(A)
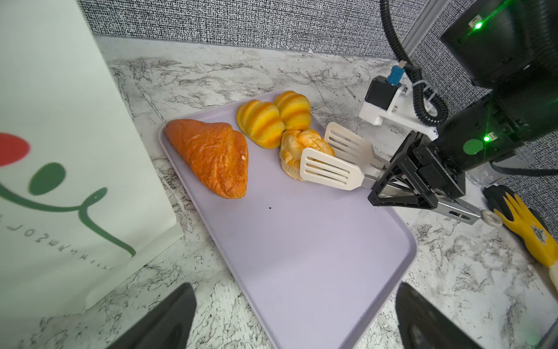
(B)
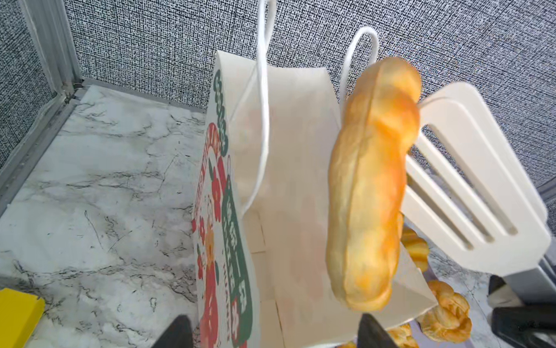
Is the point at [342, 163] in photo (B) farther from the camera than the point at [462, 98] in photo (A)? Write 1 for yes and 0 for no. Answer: 0
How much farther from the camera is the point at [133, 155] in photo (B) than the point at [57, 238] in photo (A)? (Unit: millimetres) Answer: 316 millimetres.
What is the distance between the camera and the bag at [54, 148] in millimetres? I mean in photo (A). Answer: About 100 millimetres.
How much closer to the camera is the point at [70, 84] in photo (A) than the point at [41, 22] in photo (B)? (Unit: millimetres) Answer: 345 millimetres.
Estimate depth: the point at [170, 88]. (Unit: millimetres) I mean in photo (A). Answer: About 379 millimetres.
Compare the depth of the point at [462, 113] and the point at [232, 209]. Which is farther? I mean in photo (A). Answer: The point at [232, 209].
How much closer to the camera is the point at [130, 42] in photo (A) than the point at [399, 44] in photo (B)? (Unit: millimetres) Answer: 89 millimetres.
